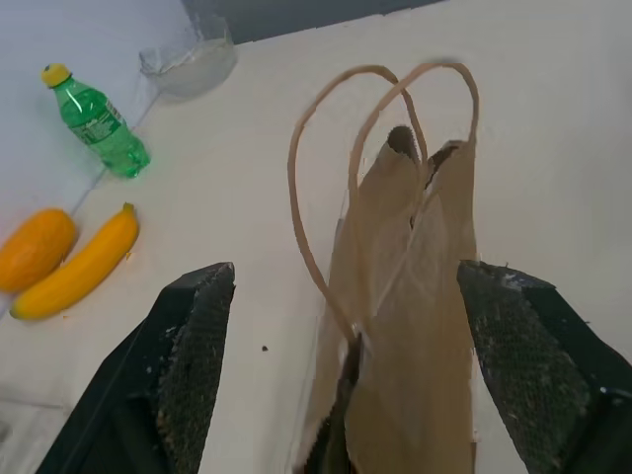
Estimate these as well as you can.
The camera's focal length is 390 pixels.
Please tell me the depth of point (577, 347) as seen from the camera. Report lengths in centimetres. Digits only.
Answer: 6.3
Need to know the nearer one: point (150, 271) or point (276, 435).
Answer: point (276, 435)
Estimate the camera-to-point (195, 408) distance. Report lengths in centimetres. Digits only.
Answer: 7.2
